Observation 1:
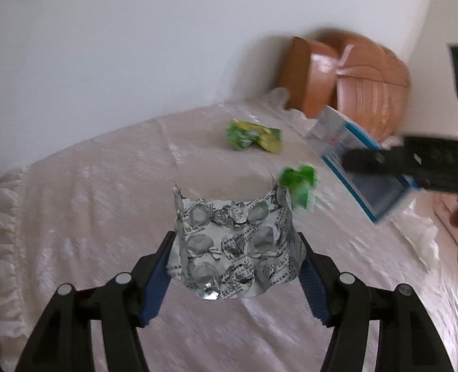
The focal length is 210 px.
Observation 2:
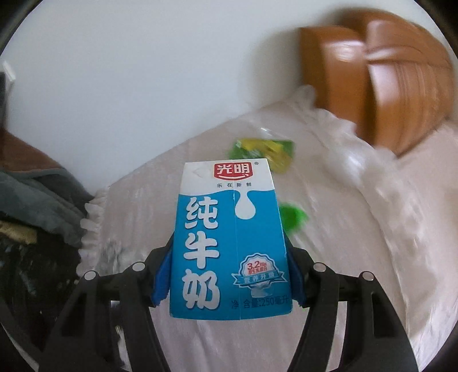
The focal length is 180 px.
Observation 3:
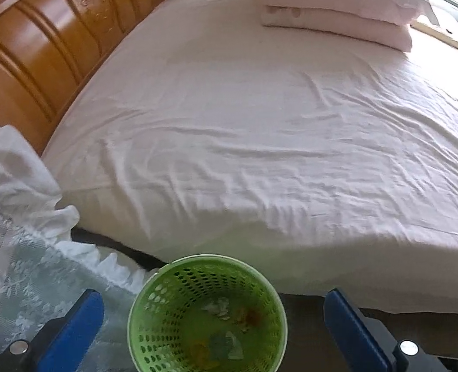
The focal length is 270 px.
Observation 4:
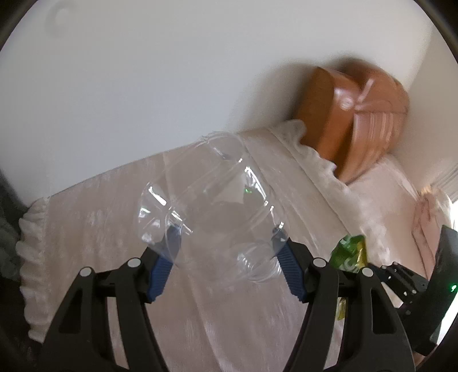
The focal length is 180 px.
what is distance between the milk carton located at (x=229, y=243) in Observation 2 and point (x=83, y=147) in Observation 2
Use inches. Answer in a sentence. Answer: The Euclidean distance from the milk carton located at (x=229, y=243) in Observation 2 to point (x=83, y=147) in Observation 2 measures 19.0 inches.
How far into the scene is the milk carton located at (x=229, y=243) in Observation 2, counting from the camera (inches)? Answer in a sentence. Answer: From where the picture was taken, the milk carton located at (x=229, y=243) in Observation 2 is about 3.6 inches away.
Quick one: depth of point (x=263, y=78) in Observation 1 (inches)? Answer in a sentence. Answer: The distance between the lens and point (x=263, y=78) in Observation 1 is 19.6 inches.
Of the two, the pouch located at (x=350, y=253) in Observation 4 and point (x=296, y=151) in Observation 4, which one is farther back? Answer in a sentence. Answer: Between the pouch located at (x=350, y=253) in Observation 4 and point (x=296, y=151) in Observation 4, the object deeper in the scene is point (x=296, y=151) in Observation 4.
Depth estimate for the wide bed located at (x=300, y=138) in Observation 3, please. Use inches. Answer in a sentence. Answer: The distance between the camera and the wide bed located at (x=300, y=138) in Observation 3 comes out to 23.8 inches.
